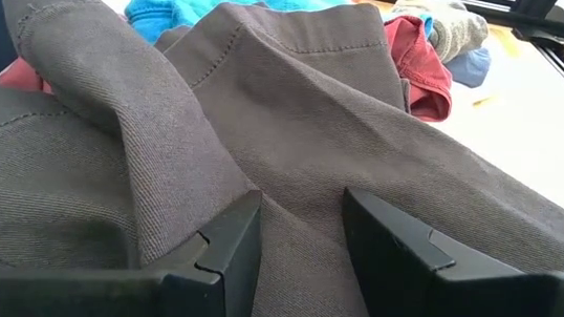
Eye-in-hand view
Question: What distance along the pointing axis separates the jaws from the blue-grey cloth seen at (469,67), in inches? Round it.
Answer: 8 inches

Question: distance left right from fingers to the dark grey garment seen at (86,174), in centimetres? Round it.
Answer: left 7 centimetres

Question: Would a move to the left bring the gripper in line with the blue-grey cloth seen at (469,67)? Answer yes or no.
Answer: no

